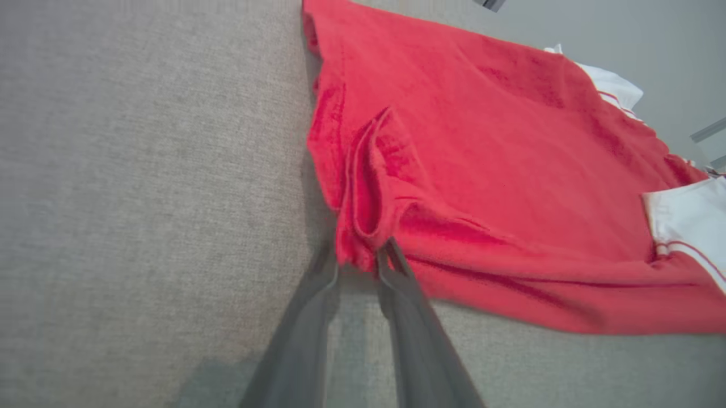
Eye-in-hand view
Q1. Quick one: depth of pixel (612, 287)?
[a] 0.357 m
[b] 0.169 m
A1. b

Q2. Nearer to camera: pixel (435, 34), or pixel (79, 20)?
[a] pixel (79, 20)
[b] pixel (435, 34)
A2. a

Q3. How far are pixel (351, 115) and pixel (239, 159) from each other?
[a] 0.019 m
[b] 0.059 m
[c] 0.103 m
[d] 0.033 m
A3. b

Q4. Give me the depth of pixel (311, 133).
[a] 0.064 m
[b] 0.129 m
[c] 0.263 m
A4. b

